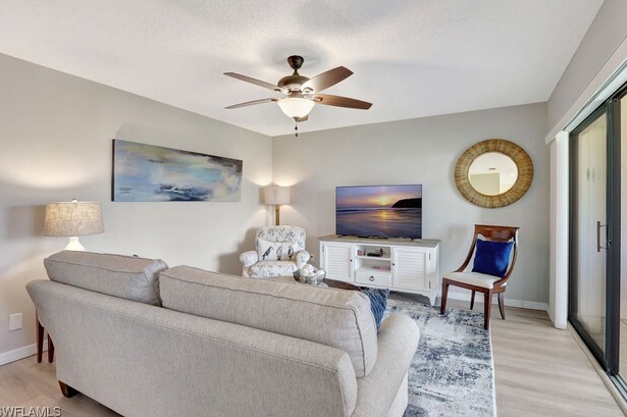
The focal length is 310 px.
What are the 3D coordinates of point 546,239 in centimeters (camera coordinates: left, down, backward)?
(-266, 35, -347)

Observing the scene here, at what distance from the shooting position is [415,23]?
1976mm

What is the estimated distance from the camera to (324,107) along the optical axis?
371cm

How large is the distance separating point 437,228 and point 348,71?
2.69 meters

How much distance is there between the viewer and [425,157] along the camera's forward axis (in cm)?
410

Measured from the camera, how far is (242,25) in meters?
2.01

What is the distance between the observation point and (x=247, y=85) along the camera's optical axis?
2.99 m

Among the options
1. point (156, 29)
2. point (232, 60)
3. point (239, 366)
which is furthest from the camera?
point (232, 60)

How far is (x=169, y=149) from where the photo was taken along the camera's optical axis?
11.8ft

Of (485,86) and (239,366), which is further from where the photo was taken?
(485,86)

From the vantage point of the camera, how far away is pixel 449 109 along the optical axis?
12.3ft

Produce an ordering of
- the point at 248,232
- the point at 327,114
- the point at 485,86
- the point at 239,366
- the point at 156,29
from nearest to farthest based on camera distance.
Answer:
the point at 239,366 → the point at 156,29 → the point at 485,86 → the point at 327,114 → the point at 248,232

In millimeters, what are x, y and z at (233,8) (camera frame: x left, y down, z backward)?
(475, -1196, -1842)

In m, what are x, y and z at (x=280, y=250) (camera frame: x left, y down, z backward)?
(0.44, 0.57, -4.21)

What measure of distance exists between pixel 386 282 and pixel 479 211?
1.45 metres

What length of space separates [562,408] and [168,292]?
7.66 ft

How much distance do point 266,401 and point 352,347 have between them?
1.15 feet

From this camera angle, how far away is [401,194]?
13.3 ft

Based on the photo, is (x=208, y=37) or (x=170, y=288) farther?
(x=208, y=37)

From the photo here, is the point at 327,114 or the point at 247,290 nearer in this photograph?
the point at 247,290

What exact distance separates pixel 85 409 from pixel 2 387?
0.78 m

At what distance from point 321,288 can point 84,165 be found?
9.34 ft

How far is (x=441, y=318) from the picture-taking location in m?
3.17
